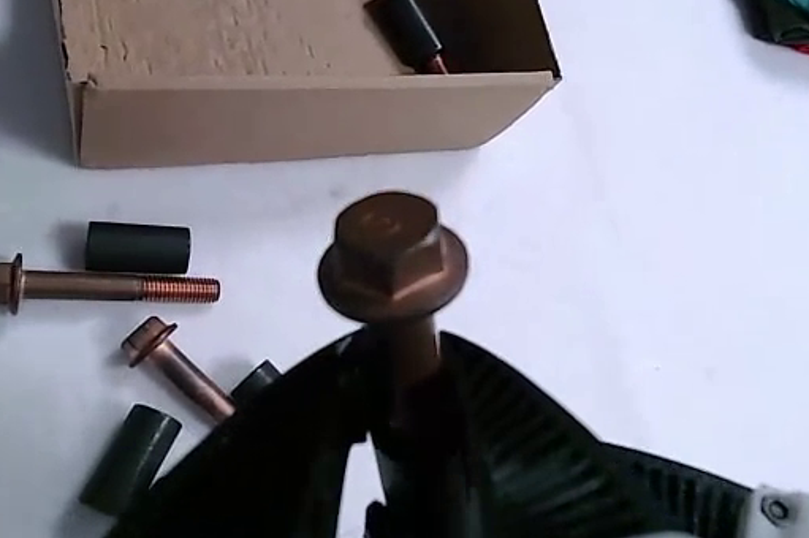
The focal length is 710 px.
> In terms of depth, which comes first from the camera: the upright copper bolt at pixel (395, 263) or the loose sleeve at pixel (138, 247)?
The upright copper bolt
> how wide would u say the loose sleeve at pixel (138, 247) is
1.7 centimeters
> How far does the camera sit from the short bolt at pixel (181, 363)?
25.2 centimeters
